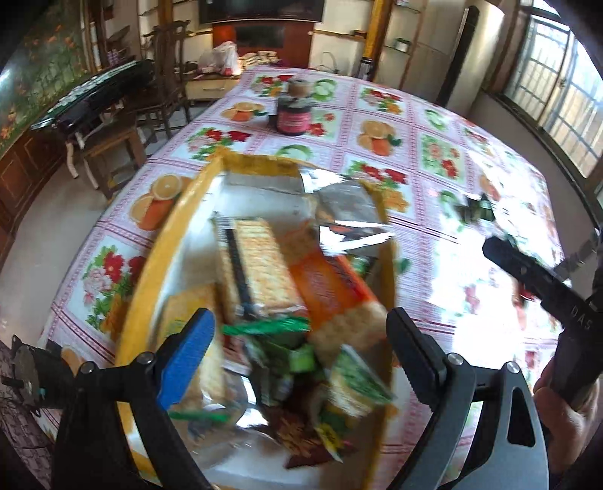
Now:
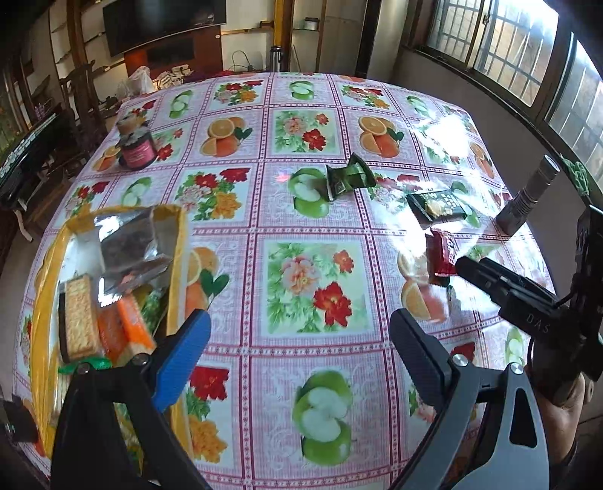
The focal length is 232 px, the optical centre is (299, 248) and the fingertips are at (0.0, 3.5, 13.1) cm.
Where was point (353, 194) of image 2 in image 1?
[479, 223]
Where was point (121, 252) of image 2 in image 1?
[346, 209]
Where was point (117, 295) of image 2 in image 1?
[342, 251]
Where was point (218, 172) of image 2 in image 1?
[381, 168]
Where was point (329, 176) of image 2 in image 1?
[468, 204]
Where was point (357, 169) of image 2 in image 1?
[487, 205]
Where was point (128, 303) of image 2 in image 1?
[346, 262]
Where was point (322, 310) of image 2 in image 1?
[469, 303]
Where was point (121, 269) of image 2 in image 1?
[353, 225]
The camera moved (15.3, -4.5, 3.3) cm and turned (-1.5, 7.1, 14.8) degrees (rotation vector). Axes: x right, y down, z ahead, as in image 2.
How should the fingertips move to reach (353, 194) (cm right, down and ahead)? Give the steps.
Same point in image 1: (479, 223)
Lens distortion: too large to triangulate
Depth by eye ≈ 27.1 cm
Right of the camera ≈ 6.5 cm
Down from the camera ≈ -6.5 cm
Offset = (right, down, depth) - fingertips = (6.5, -6.5, 27.1) - (0.0, 3.5, 13.1) = (6.5, -10.0, 14.0) cm
Is that point where the fingertips would close? no
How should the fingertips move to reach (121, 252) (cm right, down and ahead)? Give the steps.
Same point in image 1: (346, 209)
Lens distortion: too large to triangulate
Depth by eye ≈ 15.0 cm
Right of the camera ≈ -14.6 cm
Down from the camera ≈ 0.3 cm
Offset = (right, down, depth) - fingertips = (-14.6, 0.3, 15.0) - (0.0, 3.5, 13.1) = (-14.6, -3.2, 1.9) cm
Is that point where the fingertips would close? no
